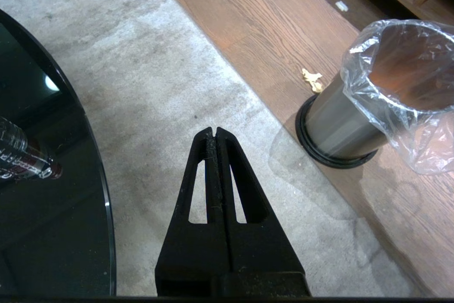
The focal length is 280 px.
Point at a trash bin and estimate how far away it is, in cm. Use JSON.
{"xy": [391, 101], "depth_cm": 46.1}
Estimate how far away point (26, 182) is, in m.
0.304
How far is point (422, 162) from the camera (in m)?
0.479
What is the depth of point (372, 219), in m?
0.703
